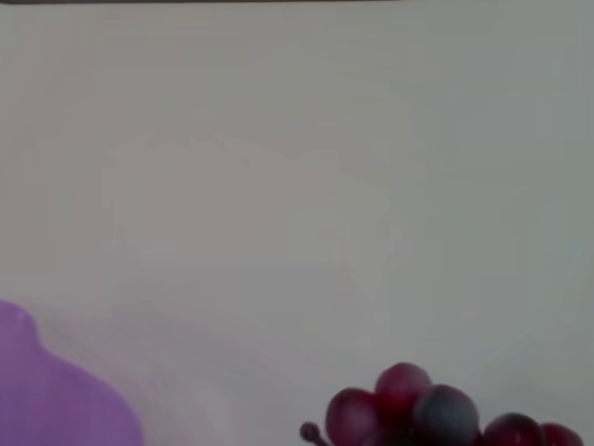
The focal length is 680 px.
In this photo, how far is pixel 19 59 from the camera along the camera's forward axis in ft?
1.630

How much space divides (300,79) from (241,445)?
250mm

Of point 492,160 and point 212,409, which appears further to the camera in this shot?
point 492,160

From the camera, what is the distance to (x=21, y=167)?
0.404 m

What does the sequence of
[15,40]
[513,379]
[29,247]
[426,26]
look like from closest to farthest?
[513,379]
[29,247]
[426,26]
[15,40]

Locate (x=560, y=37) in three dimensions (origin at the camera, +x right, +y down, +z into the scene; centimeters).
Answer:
(16.7, -11.7, 42.6)

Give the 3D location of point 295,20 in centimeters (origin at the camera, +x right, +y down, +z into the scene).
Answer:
(-0.1, -14.4, 48.6)

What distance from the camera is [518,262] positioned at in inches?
11.85

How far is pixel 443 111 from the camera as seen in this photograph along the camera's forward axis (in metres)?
0.390

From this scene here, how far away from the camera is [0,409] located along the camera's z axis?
0.844 ft

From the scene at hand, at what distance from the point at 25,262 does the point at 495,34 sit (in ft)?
1.031

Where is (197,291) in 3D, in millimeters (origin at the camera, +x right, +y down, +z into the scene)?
(-46, 32, 316)

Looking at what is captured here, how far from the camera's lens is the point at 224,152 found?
1.278 ft

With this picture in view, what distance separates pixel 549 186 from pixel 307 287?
13.2cm

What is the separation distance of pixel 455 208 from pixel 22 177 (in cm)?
24.4

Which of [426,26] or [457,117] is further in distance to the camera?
[426,26]

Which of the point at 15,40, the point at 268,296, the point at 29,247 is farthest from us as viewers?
the point at 15,40

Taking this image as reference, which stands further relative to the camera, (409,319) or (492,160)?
(492,160)

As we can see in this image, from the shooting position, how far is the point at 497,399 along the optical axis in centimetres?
25.5

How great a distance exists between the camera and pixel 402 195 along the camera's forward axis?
0.344 meters

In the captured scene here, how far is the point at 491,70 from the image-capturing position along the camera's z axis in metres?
0.412

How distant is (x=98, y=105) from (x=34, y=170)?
66 mm

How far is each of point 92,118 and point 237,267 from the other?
170 millimetres
